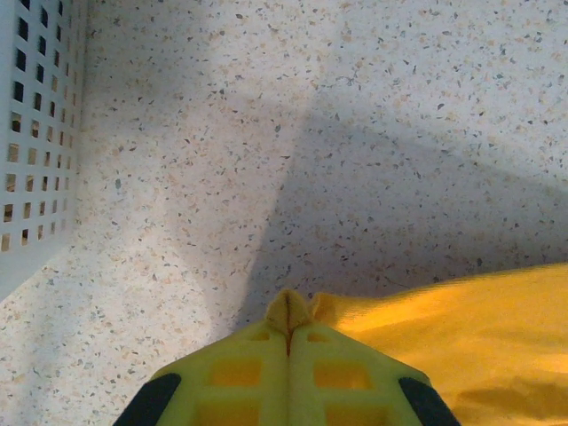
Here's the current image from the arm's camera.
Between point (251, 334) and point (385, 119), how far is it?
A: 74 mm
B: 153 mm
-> B
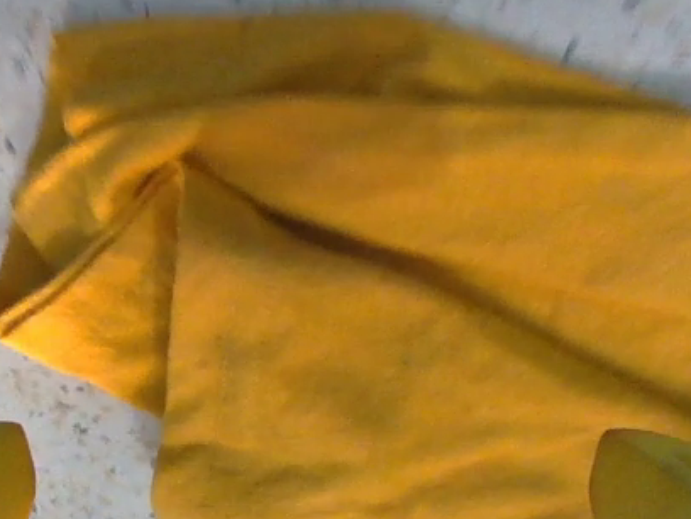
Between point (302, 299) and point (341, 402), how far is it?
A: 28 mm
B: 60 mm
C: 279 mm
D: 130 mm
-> A
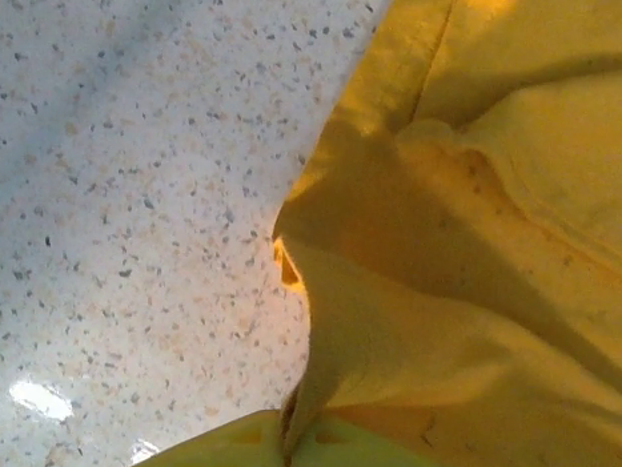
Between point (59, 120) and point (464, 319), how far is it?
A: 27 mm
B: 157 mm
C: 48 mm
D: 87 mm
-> B
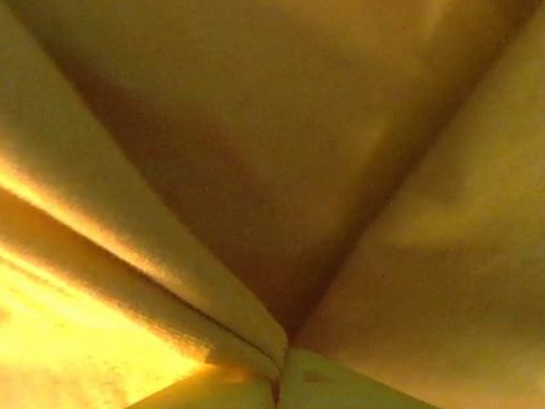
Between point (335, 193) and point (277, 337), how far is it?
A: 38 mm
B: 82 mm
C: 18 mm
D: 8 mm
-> A
